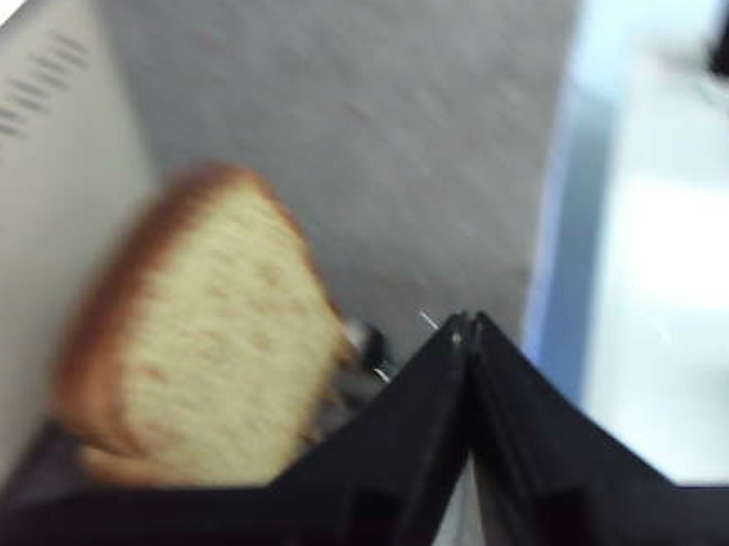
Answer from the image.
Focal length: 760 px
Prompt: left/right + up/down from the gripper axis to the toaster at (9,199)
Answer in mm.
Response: left by 158mm and down by 27mm

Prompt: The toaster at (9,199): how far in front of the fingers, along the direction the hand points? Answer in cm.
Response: 13.2cm

